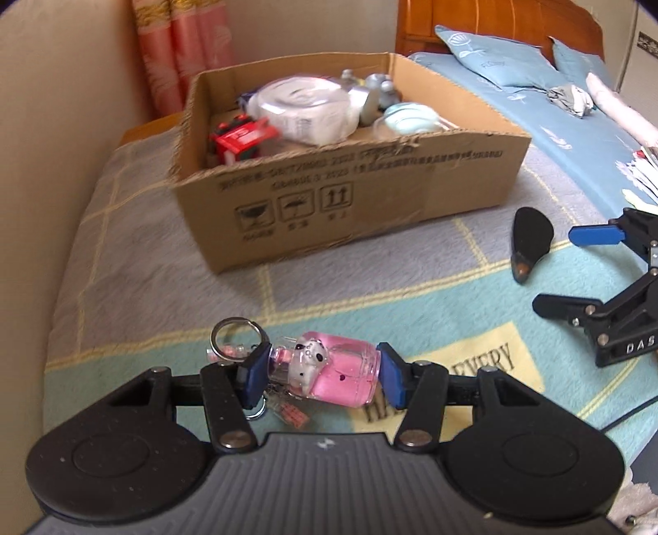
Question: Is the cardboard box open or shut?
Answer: The cardboard box is open at the top, with items inside it.

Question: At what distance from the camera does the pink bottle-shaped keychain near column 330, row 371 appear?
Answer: 13.0 centimeters

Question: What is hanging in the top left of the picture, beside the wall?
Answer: It is a pink and red curtain with a gold pattern near the top.

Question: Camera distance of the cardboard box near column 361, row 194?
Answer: 17.8 centimeters

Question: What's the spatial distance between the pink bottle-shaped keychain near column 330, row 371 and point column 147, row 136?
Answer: 38.6 centimeters

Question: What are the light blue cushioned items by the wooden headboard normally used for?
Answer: Resting your head while sleeping

